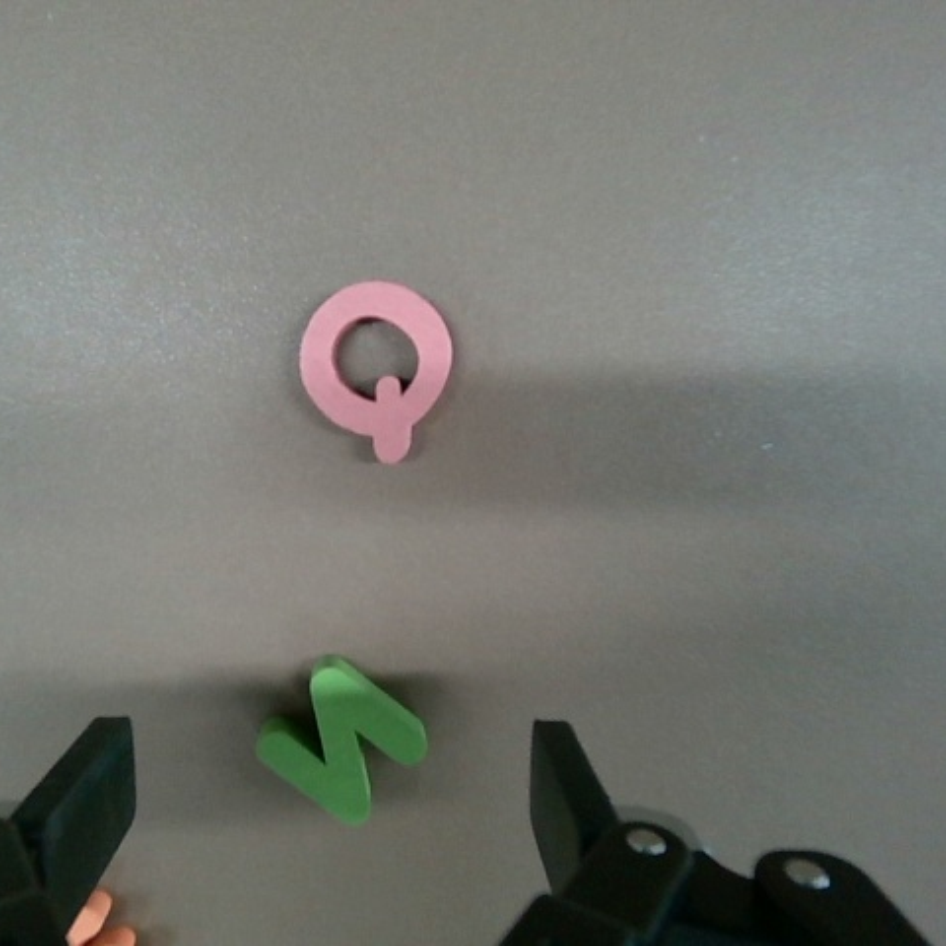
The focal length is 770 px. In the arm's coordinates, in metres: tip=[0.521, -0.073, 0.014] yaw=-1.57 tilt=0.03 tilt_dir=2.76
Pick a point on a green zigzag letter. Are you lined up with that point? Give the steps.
Green zigzag letter: pixel (353, 708)
Where the gripper would land: (335, 741)
Error right in the image ≈ 0.004 m
Error up in the image ≈ 0.008 m
Image right, in the arm's axes = (cos(yaw), sin(yaw)) = (cos(-1.57), sin(-1.57)) = (0.001, -1.000)
Image up, in the arm's axes = (-sin(yaw), cos(yaw)) = (1.000, 0.001)
Move = error right × image right + error up × image up = 0.004 × (0.001, -1.000) + 0.008 × (1.000, 0.001) = (0.008, -0.004) m
Target = tip + move = (0.521, -0.073) + (0.008, -0.004) = (0.529, -0.077) m
Distance to move = √(0.008² + (-0.004)²) = 0.009 m
Lined up (within 0.02 m)? 0.009 < 0.02, so yes
